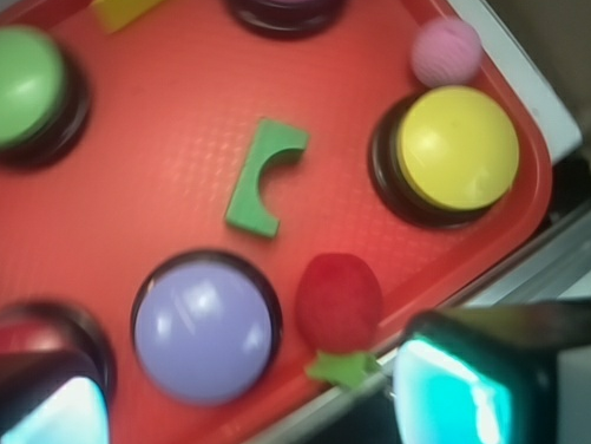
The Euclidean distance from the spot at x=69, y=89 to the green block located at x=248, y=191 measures 4.9 inches.
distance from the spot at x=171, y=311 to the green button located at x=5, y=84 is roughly 6.3 inches
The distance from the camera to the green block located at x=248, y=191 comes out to 8.6 inches.
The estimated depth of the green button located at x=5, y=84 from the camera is 7.8 inches.
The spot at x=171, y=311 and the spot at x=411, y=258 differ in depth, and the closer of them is the spot at x=171, y=311.
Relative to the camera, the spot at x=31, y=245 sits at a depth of 8.7 inches.
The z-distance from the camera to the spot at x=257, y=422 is 8.3 inches.
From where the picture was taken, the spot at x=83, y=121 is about 9.3 inches away.
